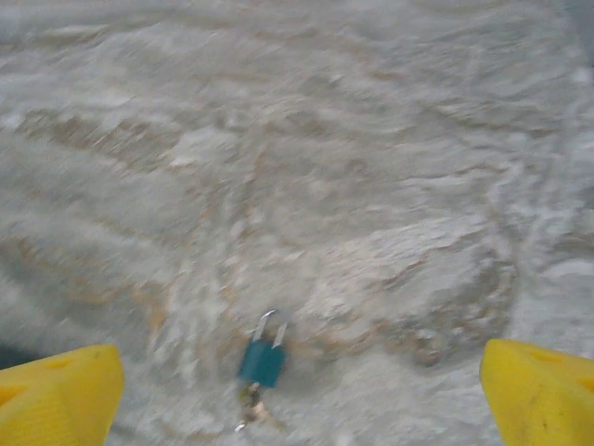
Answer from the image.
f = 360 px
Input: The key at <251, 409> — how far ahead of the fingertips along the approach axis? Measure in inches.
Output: Still 3.3 inches.
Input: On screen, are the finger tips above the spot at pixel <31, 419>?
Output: Yes.
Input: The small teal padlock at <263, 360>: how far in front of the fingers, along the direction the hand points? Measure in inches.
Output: 3.8 inches in the pointing direction.
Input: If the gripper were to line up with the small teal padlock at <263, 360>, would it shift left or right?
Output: My answer: left.
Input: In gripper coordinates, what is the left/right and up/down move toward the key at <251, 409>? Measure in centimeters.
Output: Move the gripper 3.1 centimeters left and 13.1 centimeters down.
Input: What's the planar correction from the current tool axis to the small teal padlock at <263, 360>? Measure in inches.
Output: Move 0.9 inches left and 4.1 inches down.
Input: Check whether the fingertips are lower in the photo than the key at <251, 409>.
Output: No.
